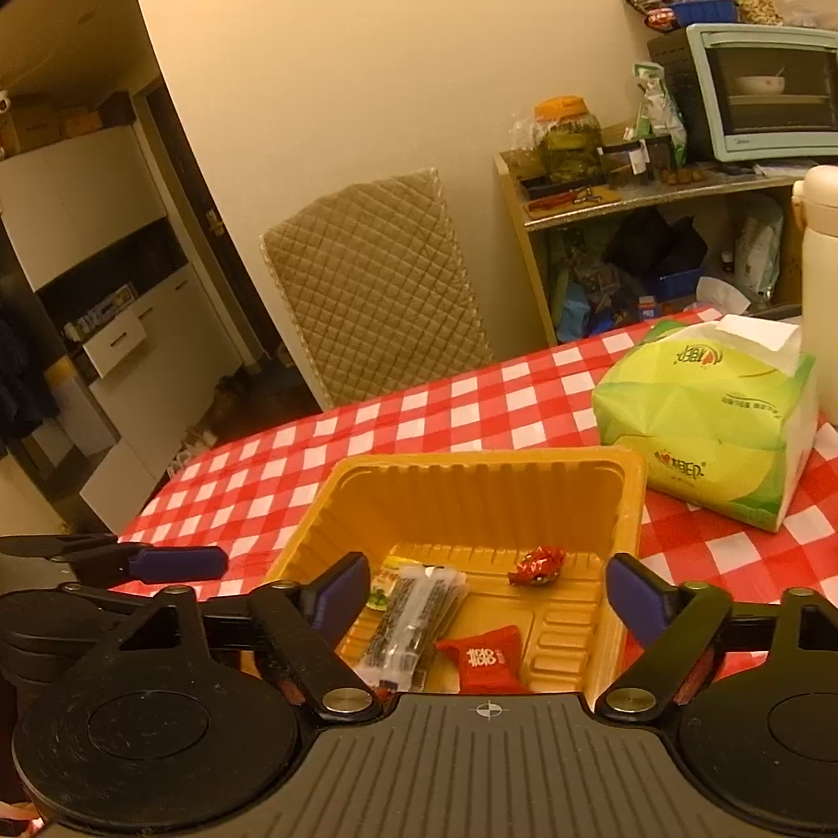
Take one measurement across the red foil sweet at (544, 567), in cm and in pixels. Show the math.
Actual size: about 2.8 cm
Edges: (515, 567), (562, 567)
Apparent size = 562 - 515 = 47 px
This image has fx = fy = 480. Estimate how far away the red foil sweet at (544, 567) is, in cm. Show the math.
Distance = focal length * actual size / apparent size = 480 * 2.8 / 47 = 28.6 cm
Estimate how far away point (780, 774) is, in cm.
3.8
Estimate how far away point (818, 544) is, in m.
0.24
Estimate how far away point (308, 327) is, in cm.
105.5
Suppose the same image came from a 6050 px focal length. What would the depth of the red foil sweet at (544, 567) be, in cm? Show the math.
Distance = focal length * actual size / apparent size = 6050 * 2.8 / 47 = 360.4 cm
